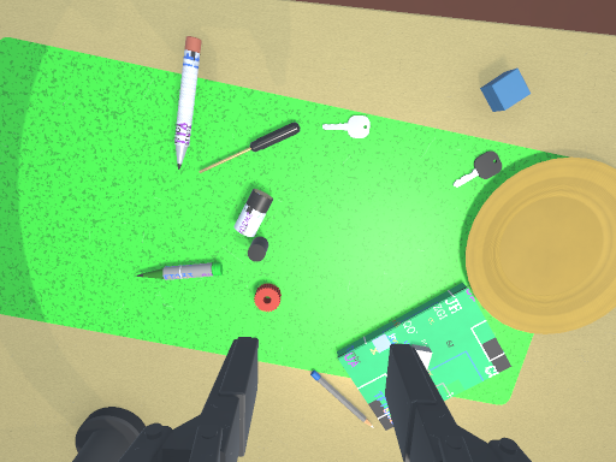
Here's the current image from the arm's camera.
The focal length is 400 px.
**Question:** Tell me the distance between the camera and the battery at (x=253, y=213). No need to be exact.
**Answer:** around 449 mm

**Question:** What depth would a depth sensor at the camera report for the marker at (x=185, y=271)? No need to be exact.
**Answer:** around 476 mm

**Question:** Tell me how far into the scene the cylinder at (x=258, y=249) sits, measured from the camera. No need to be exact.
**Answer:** around 449 mm

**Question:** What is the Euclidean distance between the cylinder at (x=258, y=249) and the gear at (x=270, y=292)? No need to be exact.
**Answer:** around 63 mm

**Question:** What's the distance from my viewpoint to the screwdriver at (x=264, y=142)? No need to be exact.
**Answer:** around 444 mm

